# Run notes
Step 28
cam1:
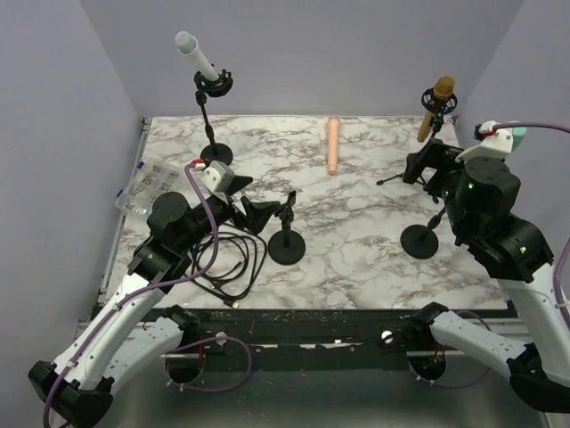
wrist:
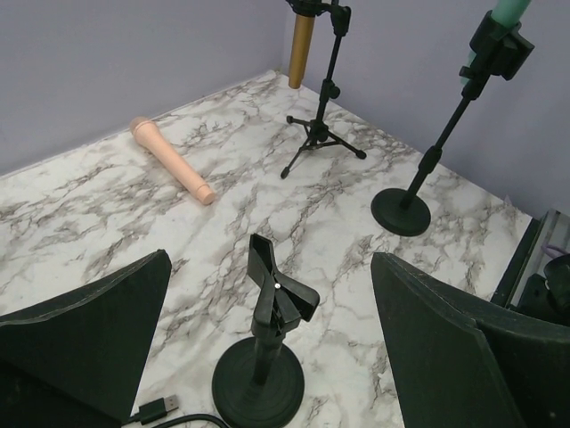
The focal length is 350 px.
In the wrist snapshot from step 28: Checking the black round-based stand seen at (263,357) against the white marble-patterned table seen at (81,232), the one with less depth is the black round-based stand.
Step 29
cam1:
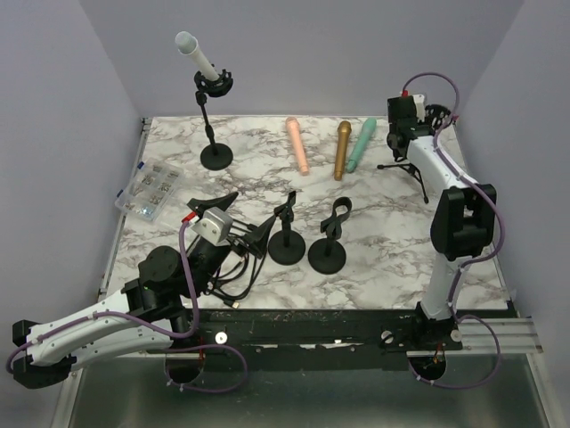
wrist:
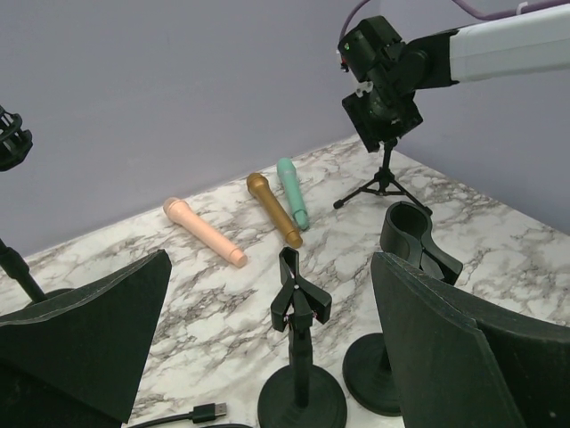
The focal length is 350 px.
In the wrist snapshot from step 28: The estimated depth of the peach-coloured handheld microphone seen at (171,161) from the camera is 0.61 m.
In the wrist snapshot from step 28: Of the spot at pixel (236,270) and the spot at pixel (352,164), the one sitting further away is the spot at pixel (352,164).
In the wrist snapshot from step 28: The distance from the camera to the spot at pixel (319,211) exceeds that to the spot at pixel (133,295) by 0.51 m.
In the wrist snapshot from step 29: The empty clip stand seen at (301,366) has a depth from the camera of 0.35 m.
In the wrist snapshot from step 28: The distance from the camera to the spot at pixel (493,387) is 0.07 m.
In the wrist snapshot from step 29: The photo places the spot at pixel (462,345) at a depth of 0.08 m.
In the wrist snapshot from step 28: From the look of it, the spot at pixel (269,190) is 0.64 m from the camera.
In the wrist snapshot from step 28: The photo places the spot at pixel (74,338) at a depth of 0.08 m.
